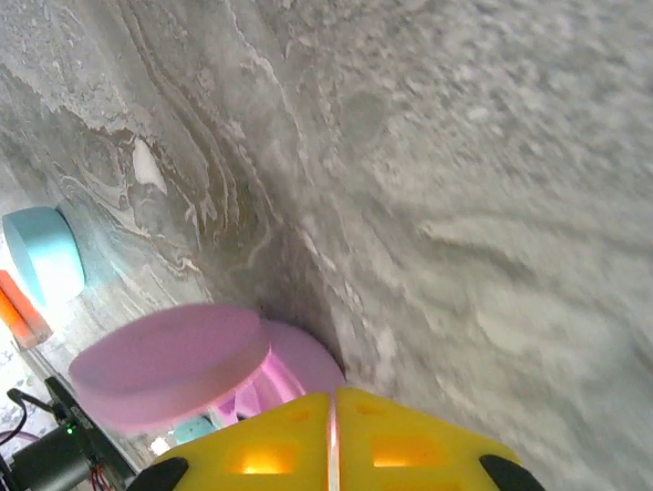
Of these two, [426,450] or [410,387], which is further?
[410,387]

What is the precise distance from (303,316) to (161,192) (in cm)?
7.1

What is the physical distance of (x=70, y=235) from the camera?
240mm

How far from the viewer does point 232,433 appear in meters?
0.07

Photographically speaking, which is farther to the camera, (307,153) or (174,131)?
(174,131)

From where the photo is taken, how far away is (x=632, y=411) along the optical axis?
0.229ft

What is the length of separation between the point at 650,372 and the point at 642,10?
51 mm

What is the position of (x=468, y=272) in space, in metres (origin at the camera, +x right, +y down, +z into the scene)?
(0.027, 0.005, 0.081)

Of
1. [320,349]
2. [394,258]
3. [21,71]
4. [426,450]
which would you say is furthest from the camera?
[21,71]

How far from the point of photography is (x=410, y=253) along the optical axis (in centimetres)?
8.8

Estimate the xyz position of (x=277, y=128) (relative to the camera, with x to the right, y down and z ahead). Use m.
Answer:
(-0.011, -0.027, 0.101)

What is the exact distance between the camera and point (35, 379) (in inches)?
23.73

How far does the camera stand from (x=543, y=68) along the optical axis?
60 mm

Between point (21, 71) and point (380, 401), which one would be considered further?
point (21, 71)

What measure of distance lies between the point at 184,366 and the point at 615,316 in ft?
0.26

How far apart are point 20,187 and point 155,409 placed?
0.27 meters

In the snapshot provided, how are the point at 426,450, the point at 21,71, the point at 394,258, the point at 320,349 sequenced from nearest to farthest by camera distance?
the point at 426,450
the point at 394,258
the point at 320,349
the point at 21,71

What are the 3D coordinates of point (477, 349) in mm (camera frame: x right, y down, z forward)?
(30, 21, 86)

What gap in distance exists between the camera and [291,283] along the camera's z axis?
4.72 inches

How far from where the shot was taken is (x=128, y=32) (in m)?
0.13

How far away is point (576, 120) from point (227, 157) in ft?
0.28

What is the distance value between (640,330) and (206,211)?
11.4 cm

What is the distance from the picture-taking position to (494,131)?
0.224 feet
